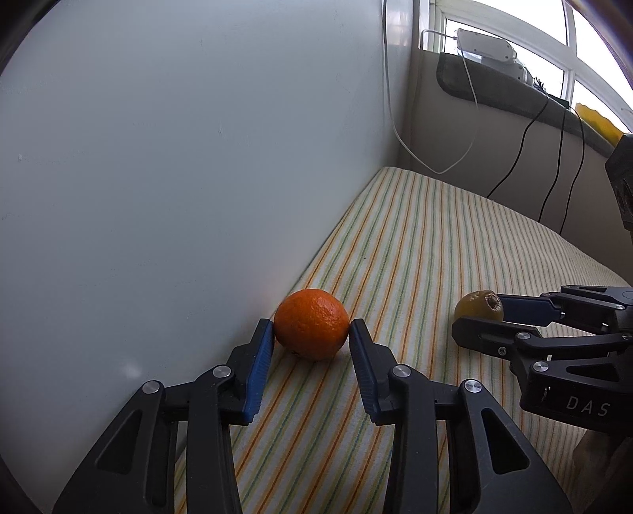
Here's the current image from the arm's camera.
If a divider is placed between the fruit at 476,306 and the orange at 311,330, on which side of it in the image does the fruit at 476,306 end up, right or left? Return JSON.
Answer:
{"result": "right"}
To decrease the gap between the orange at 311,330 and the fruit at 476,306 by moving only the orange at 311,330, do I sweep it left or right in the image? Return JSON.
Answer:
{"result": "right"}
